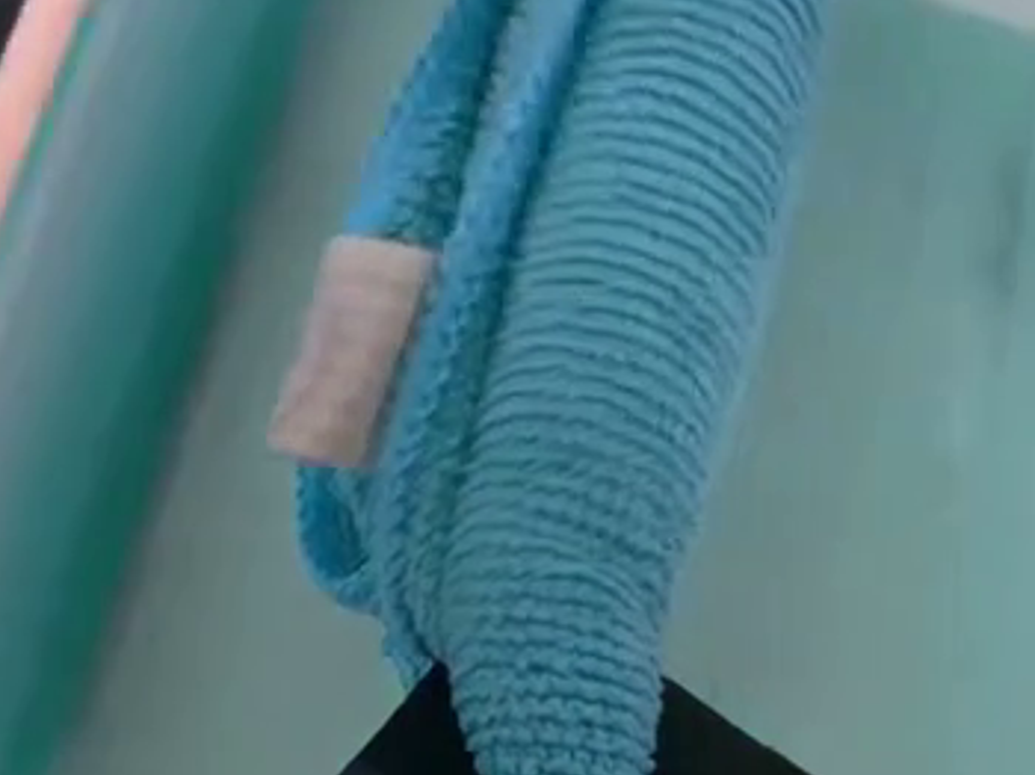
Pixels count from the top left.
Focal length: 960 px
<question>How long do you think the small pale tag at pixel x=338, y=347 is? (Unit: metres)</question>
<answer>0.026 metres.</answer>
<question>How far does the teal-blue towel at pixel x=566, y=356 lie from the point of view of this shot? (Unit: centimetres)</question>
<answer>8.8 centimetres.</answer>
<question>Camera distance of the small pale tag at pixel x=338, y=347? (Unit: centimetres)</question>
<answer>10.7 centimetres.</answer>
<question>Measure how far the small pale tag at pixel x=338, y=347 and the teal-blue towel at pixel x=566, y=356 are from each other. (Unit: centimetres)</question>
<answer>3.0 centimetres.</answer>
